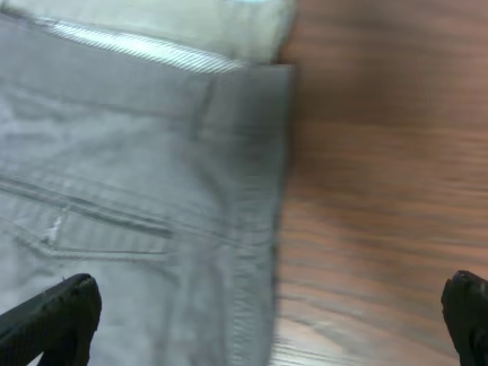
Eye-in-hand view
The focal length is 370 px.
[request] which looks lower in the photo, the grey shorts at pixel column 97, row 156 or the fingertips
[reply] the fingertips
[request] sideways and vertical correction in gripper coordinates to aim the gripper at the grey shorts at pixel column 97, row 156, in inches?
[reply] 4.2 inches to the left; 0.9 inches down
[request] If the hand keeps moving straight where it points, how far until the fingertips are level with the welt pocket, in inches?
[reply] 4.1 inches
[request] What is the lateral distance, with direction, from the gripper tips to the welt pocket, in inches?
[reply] 4.6 inches to the left
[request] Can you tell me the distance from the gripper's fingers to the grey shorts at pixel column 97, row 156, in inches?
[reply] 6.8 inches
